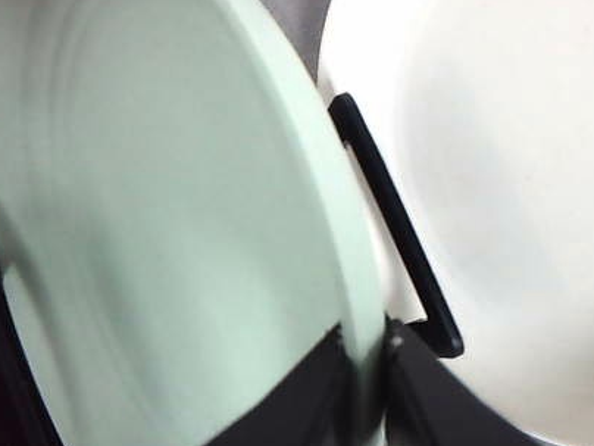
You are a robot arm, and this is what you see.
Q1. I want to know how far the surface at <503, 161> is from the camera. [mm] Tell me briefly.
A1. Looks like 255 millimeters.

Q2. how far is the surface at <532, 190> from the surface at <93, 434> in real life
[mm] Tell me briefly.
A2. Around 187 millimeters, point to point.

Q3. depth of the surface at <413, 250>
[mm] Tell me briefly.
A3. The depth is 254 millimeters.

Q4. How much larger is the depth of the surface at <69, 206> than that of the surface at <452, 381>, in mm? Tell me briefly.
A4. The gap is 148 millimeters.

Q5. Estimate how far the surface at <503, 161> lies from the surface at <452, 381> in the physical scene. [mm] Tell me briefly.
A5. Estimated: 172 millimeters.

